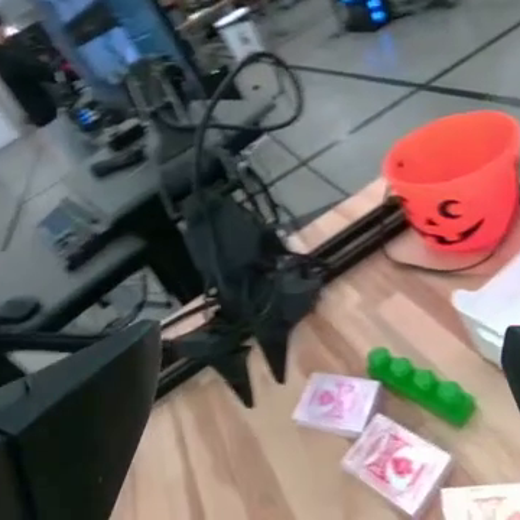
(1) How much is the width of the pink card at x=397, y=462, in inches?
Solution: Approximately 3.5 inches.
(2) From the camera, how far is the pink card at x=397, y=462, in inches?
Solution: The depth is 17.9 inches.
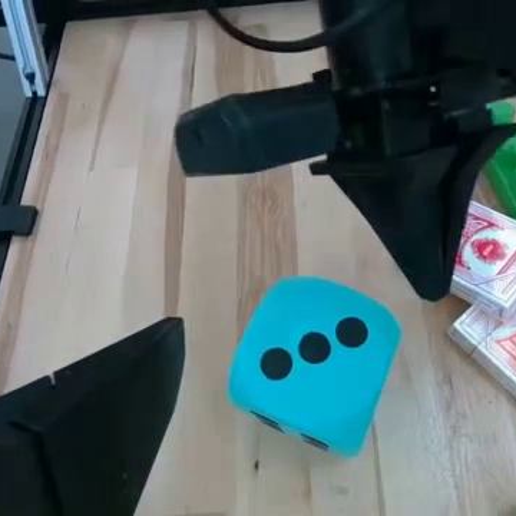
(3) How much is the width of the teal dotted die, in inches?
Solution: Approximately 3.0 inches.
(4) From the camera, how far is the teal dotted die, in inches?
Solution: The depth is 9.7 inches.
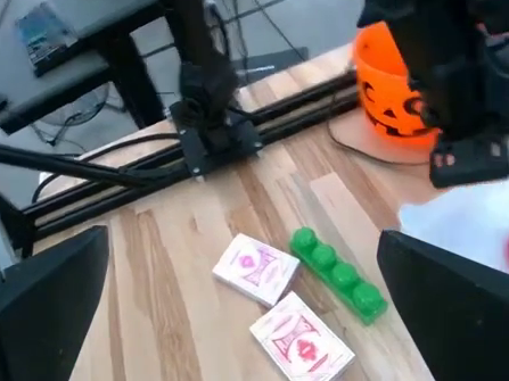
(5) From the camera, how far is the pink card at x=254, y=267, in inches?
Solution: The depth is 18.1 inches.
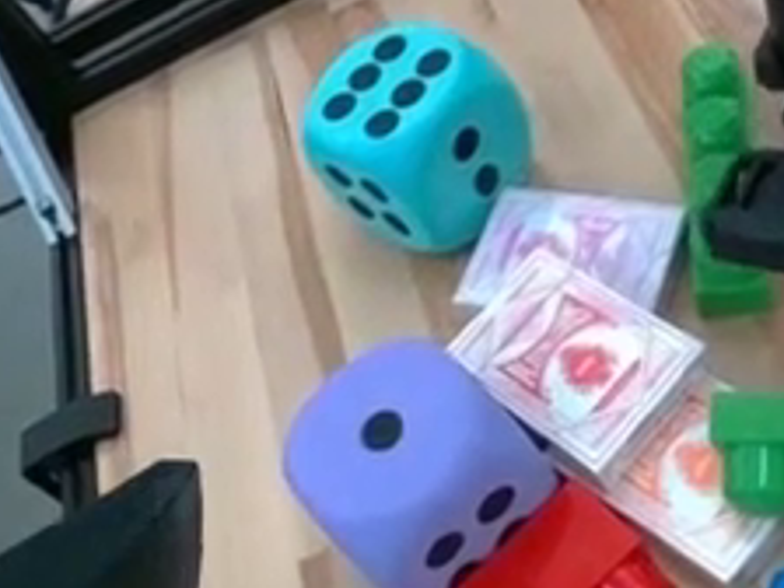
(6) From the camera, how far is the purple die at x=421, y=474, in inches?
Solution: The depth is 16.0 inches.
